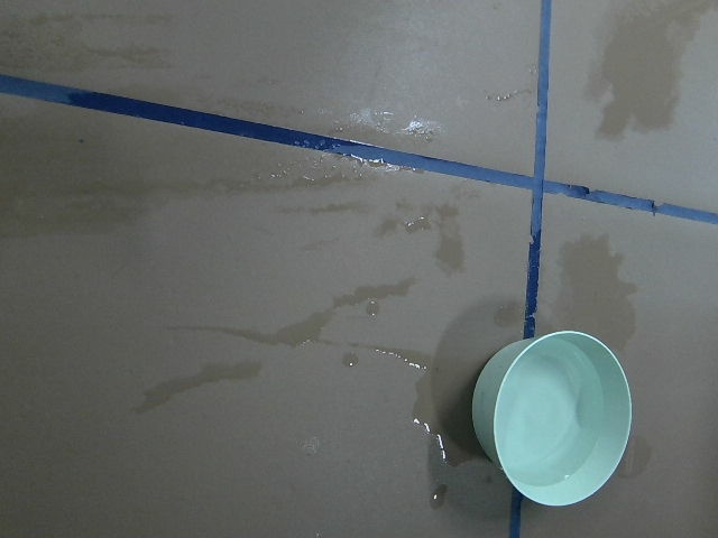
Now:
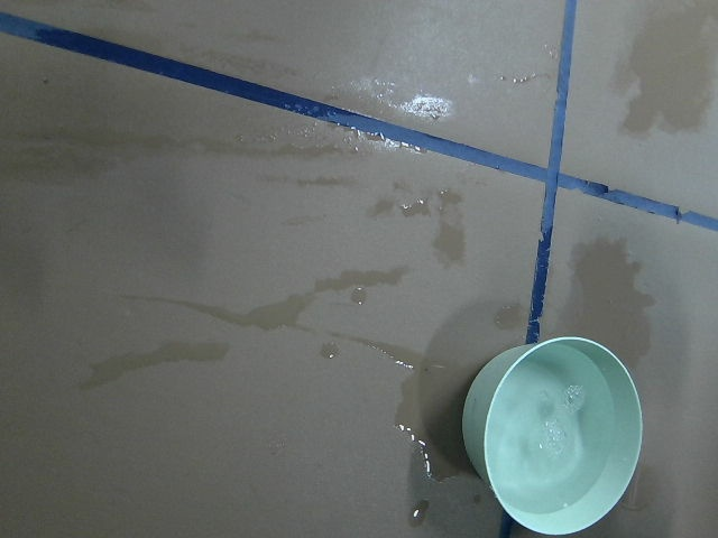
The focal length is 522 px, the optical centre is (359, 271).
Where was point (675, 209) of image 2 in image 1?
[651, 202]
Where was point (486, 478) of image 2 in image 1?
[496, 460]
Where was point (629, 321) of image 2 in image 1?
[615, 308]
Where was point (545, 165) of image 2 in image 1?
[531, 174]
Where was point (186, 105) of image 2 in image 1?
[207, 151]
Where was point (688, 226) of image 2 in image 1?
[663, 218]
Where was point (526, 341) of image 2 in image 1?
[524, 335]
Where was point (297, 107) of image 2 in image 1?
[306, 142]
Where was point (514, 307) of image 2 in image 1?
[511, 306]
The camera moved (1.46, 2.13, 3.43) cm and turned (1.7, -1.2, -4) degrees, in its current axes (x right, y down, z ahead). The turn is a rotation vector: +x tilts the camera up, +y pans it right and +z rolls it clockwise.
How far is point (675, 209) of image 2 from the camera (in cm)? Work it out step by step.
In image 1: (651, 202)
Lens distortion: small
Corrected for the turn = (651, 202) rotated by (-1.7, 1.2, 4) degrees = (668, 238)
Shift in y = 238 - 209 = 29 px
Pixels from centre = 238 - 271 = -33 px
Depth = (focal length · move down - pixels from centre · move ahead) / shift = (522 · 2.13 - (-33) · 3.43) / 29 = (1111.86 - (-113.19)) / 29 = 1225.05 / 29 = 42.2 cm
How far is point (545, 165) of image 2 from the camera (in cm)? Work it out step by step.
In image 1: (531, 174)
Lens distortion: small
Corrected for the turn = (531, 174) rotated by (-1.7, 1.2, 4) degrees = (548, 202)
Shift in y = 202 - 165 = 37 px
Pixels from centre = 202 - 271 = -69 px
Depth = (focal length · move down - pixels from centre · move ahead) / shift = (522 · 2.13 - (-69) · 3.43) / 37 = (1111.86 - (-236.67)) / 37 = 1348.53 / 37 = 36.4 cm
